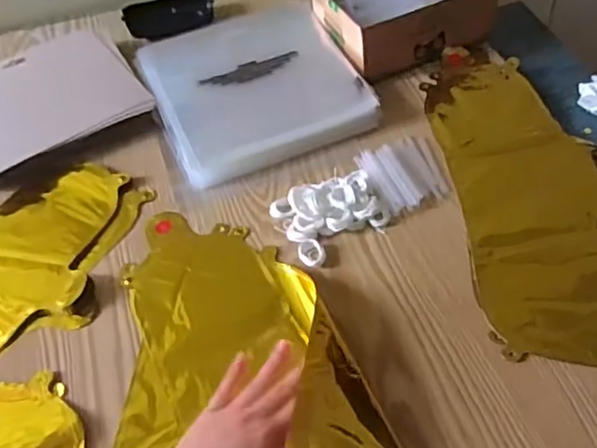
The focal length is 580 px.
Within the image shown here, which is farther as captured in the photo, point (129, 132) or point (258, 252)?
point (129, 132)

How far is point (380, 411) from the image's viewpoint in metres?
0.435

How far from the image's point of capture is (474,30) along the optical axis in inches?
27.79

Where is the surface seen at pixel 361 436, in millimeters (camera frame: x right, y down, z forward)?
(45, 153, 403)

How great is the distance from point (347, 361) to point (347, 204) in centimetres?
16.8

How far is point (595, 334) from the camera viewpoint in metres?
0.467

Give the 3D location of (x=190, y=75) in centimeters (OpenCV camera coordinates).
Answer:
(-11.9, -16.5, 69.6)

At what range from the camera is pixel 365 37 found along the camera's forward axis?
65.7 cm

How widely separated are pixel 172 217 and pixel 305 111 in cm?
18.6

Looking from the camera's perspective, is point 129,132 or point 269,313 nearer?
point 269,313

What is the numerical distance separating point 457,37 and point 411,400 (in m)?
0.455

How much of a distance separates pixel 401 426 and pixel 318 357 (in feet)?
0.287

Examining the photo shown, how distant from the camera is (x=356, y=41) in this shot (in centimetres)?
66.1

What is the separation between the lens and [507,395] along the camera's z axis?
0.440m

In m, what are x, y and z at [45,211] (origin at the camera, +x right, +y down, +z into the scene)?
(-0.255, -0.010, 0.625)

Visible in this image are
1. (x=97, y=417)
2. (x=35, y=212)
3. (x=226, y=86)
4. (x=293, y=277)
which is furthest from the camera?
(x=226, y=86)

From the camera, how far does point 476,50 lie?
71.7 cm

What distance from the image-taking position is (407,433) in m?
0.429

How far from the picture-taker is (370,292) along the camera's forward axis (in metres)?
0.517

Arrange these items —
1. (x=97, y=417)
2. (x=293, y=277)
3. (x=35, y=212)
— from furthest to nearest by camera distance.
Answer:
(x=35, y=212), (x=293, y=277), (x=97, y=417)

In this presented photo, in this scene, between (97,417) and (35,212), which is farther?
(35,212)

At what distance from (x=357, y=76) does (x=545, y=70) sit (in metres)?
0.253

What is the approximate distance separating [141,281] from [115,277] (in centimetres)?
2.6
